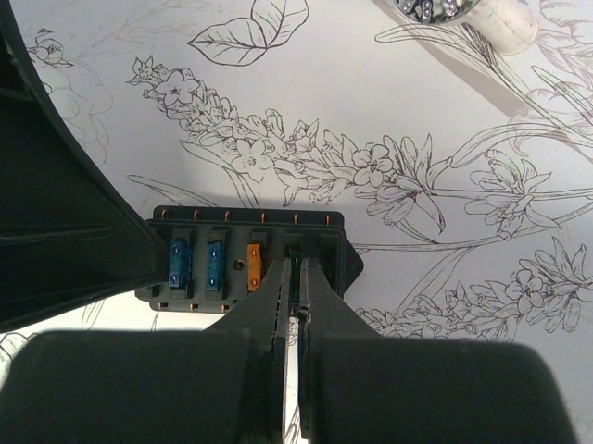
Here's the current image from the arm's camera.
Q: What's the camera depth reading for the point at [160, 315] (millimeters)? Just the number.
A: 186
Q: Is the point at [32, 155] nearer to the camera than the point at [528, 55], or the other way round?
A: point at [32, 155]
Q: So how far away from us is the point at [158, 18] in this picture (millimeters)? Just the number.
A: 189
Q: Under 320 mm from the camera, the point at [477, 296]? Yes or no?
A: Yes.
